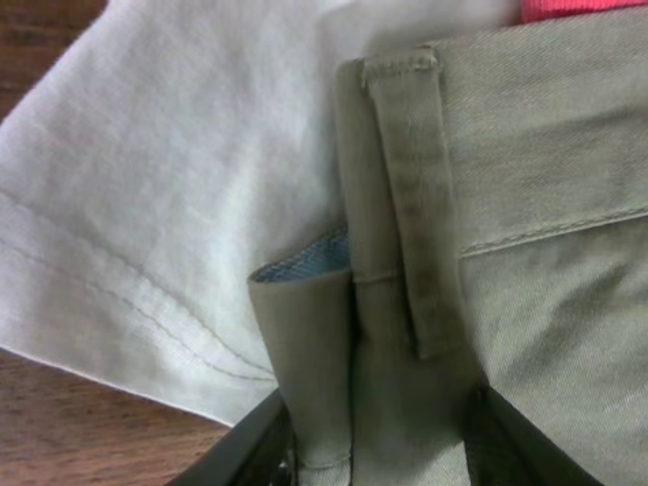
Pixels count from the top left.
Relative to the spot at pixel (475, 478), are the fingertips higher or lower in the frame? higher
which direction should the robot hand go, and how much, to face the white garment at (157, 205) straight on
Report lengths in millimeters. 39 mm to the left / 45 mm up
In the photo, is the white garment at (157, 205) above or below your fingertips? above
